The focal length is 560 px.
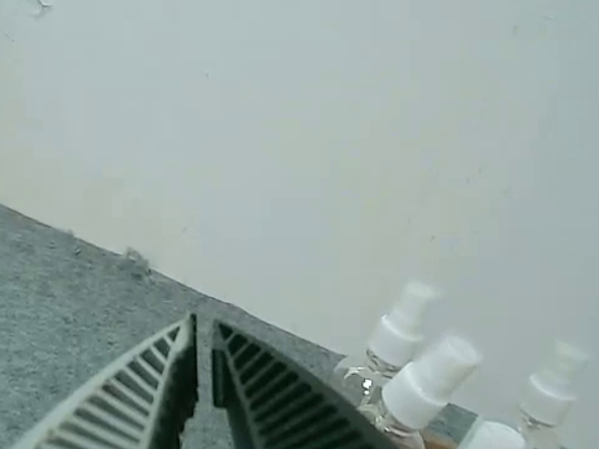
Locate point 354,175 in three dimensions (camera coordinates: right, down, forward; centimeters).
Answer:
(4.5, -4.0, 46.3)

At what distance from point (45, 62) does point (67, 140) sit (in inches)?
2.63

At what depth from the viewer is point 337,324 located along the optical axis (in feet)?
1.664

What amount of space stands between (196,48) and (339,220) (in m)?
0.183

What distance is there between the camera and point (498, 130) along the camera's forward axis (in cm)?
43.6

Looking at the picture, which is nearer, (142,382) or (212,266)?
(142,382)

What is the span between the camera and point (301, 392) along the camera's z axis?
0.337 ft

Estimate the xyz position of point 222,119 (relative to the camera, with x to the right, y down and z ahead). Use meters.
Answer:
(-0.064, -0.087, 0.462)

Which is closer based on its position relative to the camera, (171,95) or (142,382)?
(142,382)

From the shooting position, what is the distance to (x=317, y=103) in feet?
1.466

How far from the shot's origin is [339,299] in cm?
50.1

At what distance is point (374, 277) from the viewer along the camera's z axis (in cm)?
49.2

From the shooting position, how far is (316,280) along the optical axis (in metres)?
0.497

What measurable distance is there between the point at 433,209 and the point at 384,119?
0.084 meters

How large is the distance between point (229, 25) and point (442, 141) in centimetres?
18.7

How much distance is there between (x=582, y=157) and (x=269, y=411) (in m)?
0.407

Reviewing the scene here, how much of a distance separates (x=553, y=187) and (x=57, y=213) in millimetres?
415

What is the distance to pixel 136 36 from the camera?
448 mm

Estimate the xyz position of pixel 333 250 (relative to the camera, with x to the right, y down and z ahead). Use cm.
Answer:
(2.9, 2.3, 48.8)

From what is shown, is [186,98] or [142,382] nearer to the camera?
[142,382]

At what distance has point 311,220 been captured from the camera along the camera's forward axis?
0.482 meters
